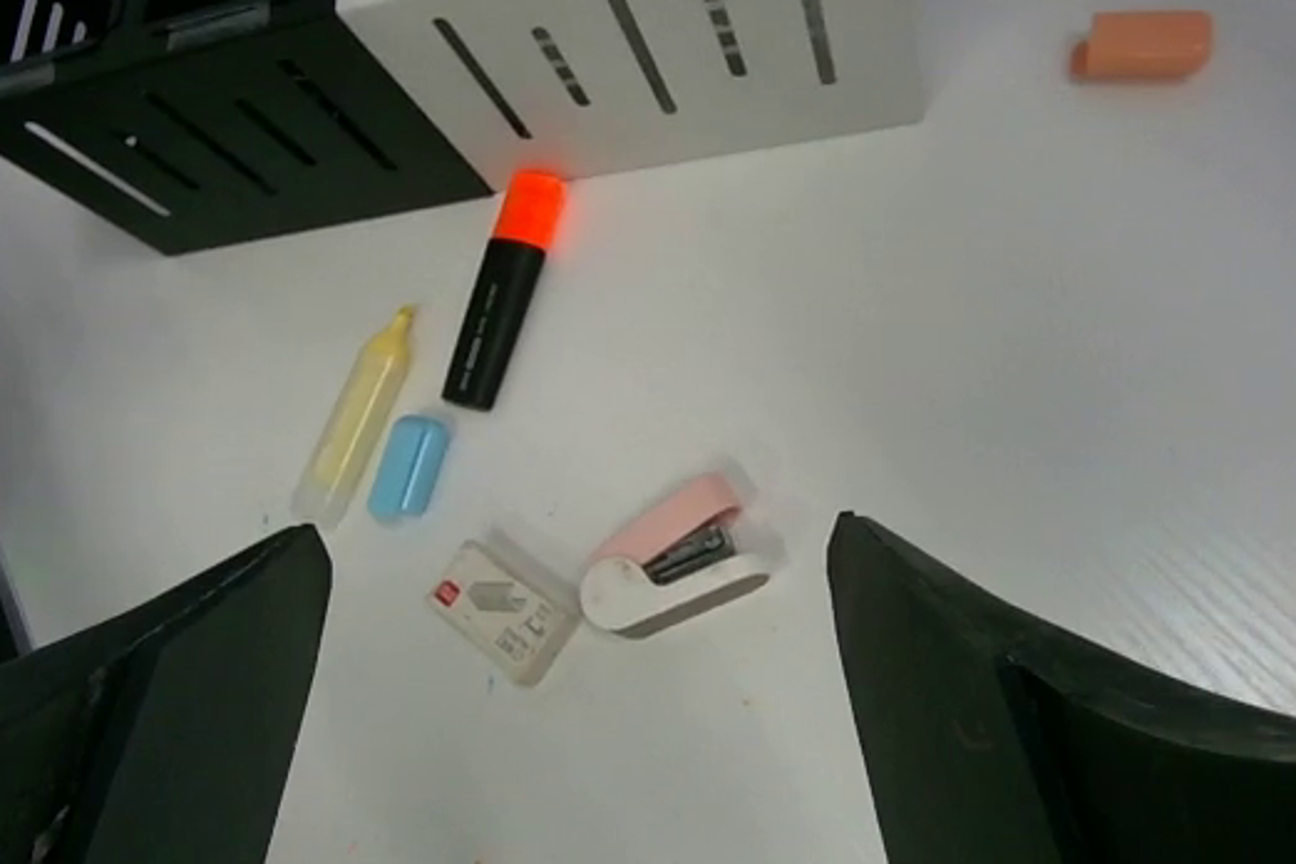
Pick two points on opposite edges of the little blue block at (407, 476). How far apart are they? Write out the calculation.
Real size ≈ 4.4 cm
Edge pixels: (394, 519), (426, 415)
Size in the image = √((426 − 394)² + (519 − 415)²) = 109 px
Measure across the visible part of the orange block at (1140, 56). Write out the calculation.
Real size ≈ 2.5 cm
Edge pixels: (1140, 11), (1140, 83)
Size in the image = 83 − 11 = 72 px
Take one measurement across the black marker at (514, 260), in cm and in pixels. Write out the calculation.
Real size ≈ 10.6 cm
Edge pixels: (464, 405), (545, 173)
Size in the image = √((545 − 464)² + (405 − 173)²) = 246 px
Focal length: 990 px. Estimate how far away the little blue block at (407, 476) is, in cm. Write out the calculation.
Distance = focal length × real size / size in the image = 990 × 4.4 / 109 = 40.0 cm
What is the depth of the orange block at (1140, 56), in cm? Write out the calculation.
Distance = focal length × real size / size in the image = 990 × 2.5 / 72 = 34.4 cm
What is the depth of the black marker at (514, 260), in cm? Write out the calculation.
Distance = focal length × real size / size in the image = 990 × 10.6 / 246 = 42.7 cm
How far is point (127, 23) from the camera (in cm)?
36.4
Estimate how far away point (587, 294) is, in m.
0.41
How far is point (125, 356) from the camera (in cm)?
49.5
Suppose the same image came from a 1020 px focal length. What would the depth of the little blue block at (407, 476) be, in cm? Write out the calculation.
Distance = focal length × real size / size in the image = 1020 × 4.4 / 109 = 41.2 cm
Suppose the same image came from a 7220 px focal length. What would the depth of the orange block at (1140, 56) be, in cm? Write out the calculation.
Distance = focal length × real size / size in the image = 7220 × 2.5 / 72 = 250.7 cm
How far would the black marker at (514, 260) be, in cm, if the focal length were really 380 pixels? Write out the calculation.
Distance = focal length × real size / size in the image = 380 × 10.6 / 246 = 16.4 cm
